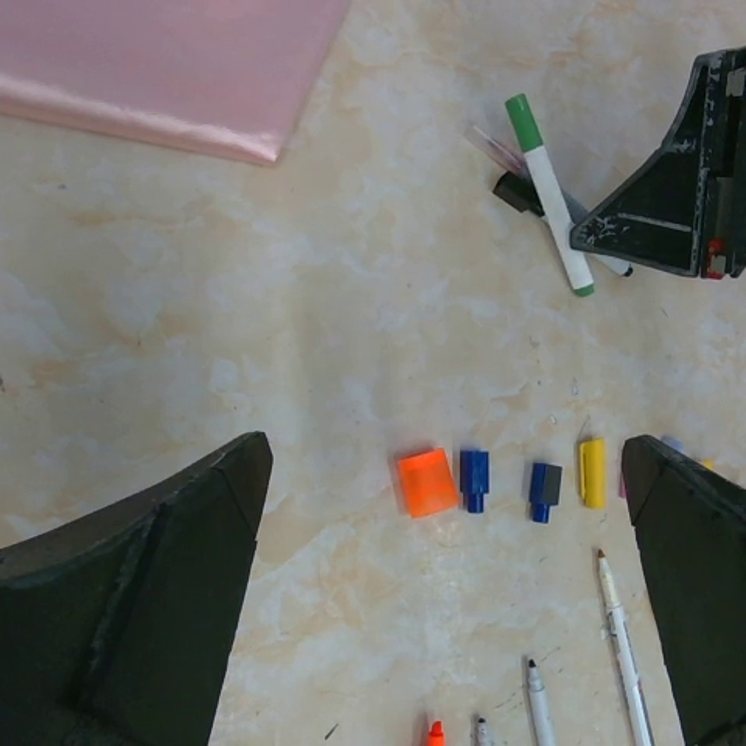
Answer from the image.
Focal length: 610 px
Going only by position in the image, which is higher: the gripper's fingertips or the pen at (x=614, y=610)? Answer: The gripper's fingertips.
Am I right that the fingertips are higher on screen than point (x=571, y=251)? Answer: No.
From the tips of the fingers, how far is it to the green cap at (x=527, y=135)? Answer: 25.2 cm.
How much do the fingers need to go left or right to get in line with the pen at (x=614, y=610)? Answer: Right by 9.8 cm.
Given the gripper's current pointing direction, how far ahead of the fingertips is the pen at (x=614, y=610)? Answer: 4.1 cm.
